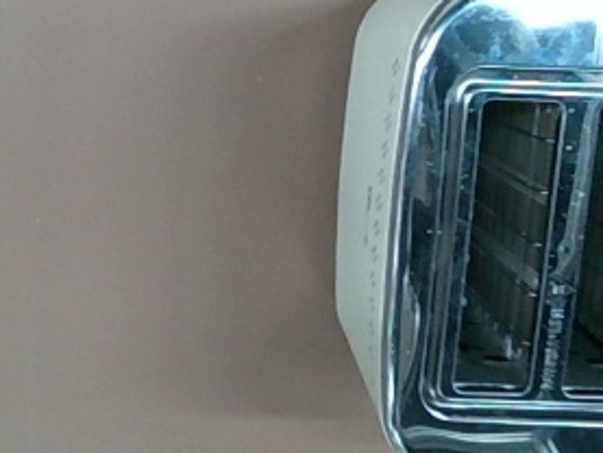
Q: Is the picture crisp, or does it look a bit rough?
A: It looks rather soft and grainy, with a bright glare at the top right.
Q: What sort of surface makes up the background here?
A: A plain, brownish surface
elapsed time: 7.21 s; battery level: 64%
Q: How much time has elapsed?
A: 7.21 s
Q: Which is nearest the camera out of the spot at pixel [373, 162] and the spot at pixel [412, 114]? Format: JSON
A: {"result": "spot at pixel [412, 114]"}
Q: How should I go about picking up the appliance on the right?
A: Make sure it is unplugged and cool, then hold it by its outer sides and keep clear of the slots.
